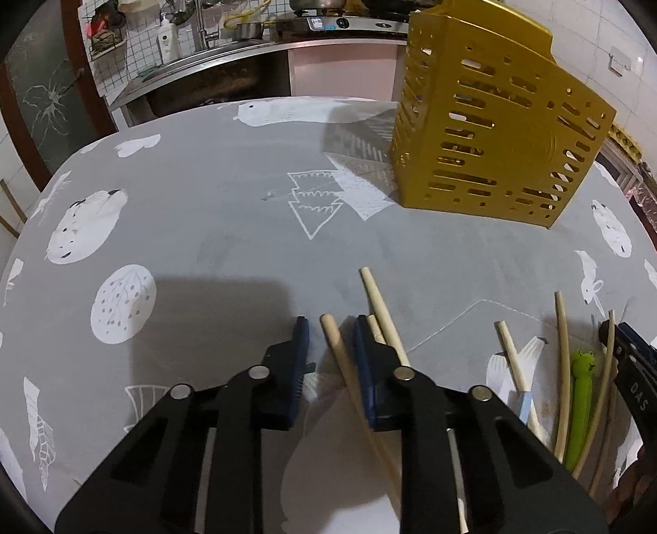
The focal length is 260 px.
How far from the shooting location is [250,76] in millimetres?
725

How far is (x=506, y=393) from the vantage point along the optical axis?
10.0 centimetres

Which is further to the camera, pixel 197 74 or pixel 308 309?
pixel 197 74

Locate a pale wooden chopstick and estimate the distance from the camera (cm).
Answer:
(337, 346), 11.9 cm

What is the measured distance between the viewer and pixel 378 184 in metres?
0.180

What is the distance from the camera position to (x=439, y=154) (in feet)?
0.438

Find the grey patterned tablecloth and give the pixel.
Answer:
[204,229]

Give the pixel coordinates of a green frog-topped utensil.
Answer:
(581, 397)

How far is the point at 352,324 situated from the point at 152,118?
1034mm

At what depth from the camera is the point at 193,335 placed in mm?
119

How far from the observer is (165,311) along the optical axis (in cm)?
12.6

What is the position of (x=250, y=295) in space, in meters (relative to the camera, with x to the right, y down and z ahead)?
(-0.041, 0.015, 0.133)

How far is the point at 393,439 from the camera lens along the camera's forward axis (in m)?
0.095

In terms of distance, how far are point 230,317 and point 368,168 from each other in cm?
14.6

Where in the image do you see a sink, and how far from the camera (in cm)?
[197, 66], 52.3 cm

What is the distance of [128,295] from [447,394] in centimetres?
17.9

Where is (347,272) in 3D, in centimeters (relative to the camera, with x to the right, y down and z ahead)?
(1.1, 0.3, 14.1)

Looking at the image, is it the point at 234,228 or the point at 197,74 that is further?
the point at 197,74

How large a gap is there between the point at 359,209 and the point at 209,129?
0.641 feet

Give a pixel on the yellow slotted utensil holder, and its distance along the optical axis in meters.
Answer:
(490, 134), 0.114 meters

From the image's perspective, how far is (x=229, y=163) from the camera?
0.193 meters

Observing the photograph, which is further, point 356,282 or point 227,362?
point 356,282
